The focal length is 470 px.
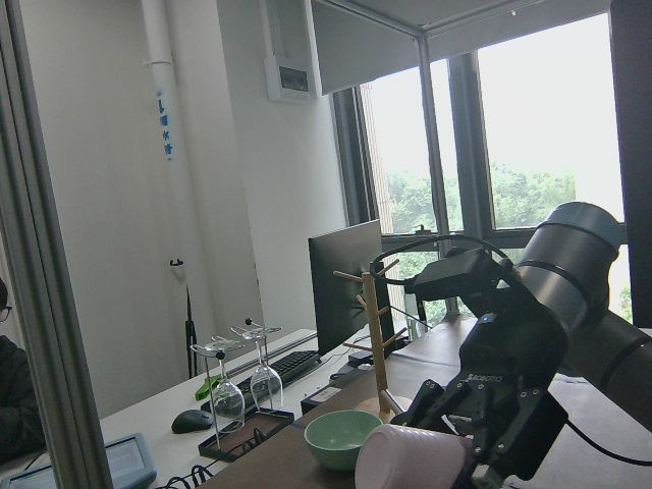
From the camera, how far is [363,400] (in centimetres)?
102.2

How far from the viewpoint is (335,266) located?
1331 millimetres

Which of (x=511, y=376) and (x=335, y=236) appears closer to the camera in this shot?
(x=511, y=376)

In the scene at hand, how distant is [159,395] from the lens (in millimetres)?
1475

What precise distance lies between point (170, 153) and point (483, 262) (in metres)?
2.509

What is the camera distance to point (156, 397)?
4.822 ft

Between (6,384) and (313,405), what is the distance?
0.788 metres

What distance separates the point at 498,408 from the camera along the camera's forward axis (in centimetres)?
39.7

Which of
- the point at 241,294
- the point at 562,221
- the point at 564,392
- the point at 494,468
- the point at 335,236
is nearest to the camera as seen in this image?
the point at 494,468

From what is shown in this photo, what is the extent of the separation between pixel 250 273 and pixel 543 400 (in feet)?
7.529

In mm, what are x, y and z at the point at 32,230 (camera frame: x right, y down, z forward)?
(-347, -20, 557)

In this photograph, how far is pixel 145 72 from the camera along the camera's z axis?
2744 mm

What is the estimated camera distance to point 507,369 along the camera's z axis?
0.416 meters

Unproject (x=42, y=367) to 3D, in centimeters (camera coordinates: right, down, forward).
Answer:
(-35.4, 15.0, 58.9)

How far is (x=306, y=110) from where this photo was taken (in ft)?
9.784

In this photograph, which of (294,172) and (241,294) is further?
(294,172)

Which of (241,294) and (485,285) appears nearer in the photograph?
(485,285)

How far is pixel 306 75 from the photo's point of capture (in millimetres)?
2921

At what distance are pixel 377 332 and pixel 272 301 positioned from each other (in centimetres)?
179.7

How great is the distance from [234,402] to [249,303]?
1551 mm

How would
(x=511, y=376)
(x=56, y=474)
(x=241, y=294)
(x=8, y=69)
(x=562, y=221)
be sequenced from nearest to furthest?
(x=511, y=376) < (x=562, y=221) < (x=8, y=69) < (x=56, y=474) < (x=241, y=294)

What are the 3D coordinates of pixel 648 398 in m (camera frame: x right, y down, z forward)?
(0.326, 0.154, 0.477)

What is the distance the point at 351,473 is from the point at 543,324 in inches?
18.97
